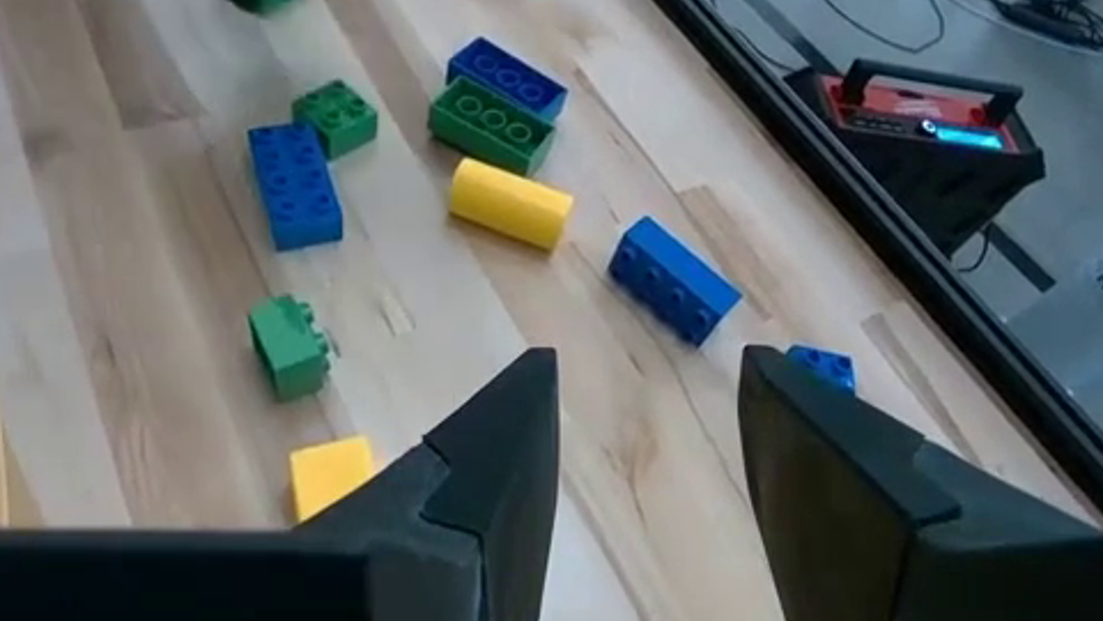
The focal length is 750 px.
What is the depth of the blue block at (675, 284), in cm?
36.6
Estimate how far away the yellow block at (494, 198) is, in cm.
38.1
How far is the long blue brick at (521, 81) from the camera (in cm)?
44.2
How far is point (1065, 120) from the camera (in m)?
2.37
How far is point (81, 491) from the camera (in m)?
0.28
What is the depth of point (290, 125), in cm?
37.4
